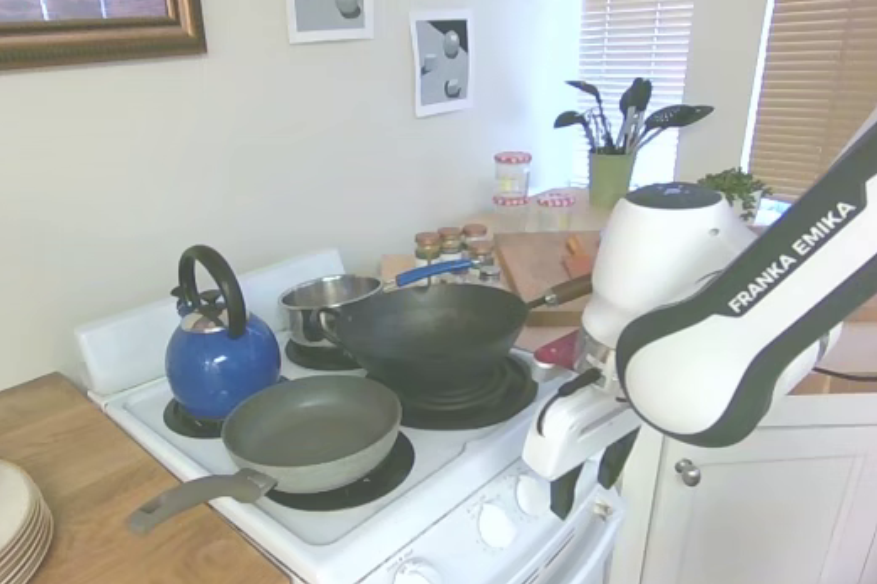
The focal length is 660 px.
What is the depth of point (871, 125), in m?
0.339
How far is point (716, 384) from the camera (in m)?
0.406
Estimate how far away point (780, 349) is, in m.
0.379
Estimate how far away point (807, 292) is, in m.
0.362
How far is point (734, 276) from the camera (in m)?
0.388
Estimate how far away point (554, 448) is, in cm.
57.2
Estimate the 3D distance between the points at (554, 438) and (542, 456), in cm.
2.5
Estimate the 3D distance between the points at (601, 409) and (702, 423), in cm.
16.5
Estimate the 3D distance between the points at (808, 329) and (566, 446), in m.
0.247
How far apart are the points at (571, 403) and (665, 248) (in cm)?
15.4
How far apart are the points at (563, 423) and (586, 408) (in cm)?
2.6
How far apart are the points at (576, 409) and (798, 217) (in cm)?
25.1
